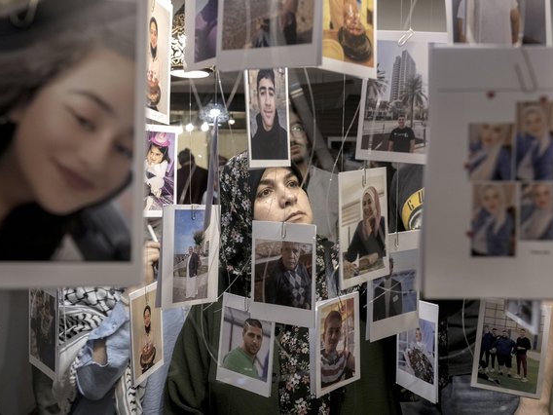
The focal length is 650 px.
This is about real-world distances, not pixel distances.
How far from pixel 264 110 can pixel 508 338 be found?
611mm

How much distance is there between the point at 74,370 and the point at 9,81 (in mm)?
929

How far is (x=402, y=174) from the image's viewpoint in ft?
4.44

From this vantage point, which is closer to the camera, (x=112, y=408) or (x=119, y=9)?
(x=119, y=9)

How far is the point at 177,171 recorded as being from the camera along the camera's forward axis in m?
1.44

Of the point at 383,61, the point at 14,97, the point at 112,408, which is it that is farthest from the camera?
the point at 112,408

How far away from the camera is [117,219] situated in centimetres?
60

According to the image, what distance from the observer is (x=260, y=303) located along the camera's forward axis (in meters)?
1.16

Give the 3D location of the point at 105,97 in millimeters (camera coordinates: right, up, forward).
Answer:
(-157, 101, 596)

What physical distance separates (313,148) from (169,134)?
13.1 inches

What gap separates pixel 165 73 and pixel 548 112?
0.81m

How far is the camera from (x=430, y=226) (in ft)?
2.05

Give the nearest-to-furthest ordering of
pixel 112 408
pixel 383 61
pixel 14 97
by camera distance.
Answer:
1. pixel 14 97
2. pixel 383 61
3. pixel 112 408

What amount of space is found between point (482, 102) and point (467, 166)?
6cm

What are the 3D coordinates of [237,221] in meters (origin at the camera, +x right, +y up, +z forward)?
(-0.09, -0.03, 1.55)

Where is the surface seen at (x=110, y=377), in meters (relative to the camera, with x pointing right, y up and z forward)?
(-0.36, -0.37, 1.40)

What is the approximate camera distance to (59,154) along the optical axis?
1.99 feet

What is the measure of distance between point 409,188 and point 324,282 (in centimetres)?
30

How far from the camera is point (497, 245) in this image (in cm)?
62

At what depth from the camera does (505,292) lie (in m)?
0.62

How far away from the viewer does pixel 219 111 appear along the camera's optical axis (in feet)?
4.21

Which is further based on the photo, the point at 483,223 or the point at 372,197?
the point at 372,197

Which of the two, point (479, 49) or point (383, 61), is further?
point (383, 61)
